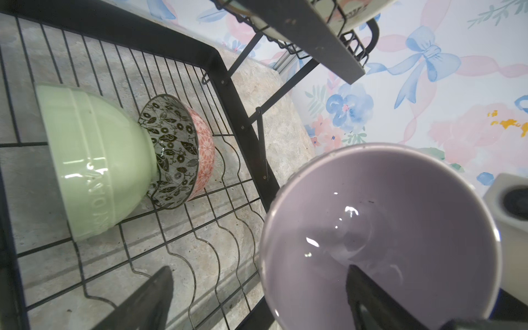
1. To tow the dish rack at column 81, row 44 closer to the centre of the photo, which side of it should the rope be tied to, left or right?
right
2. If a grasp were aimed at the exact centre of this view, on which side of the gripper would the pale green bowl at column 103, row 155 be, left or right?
left
